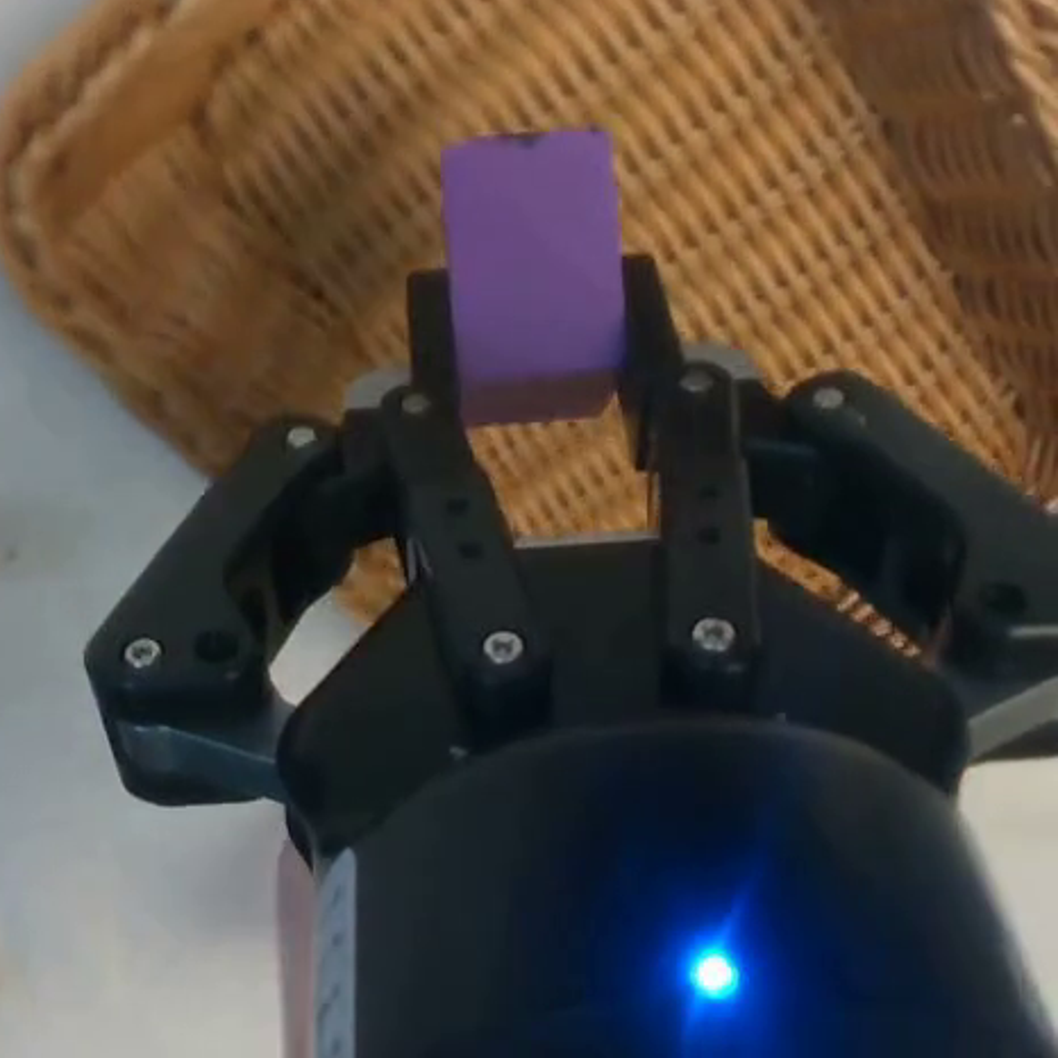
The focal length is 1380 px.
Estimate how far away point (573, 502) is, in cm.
38.3
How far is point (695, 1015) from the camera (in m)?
0.099
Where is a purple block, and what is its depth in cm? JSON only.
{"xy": [530, 200], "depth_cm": 20.2}
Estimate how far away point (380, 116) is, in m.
0.316
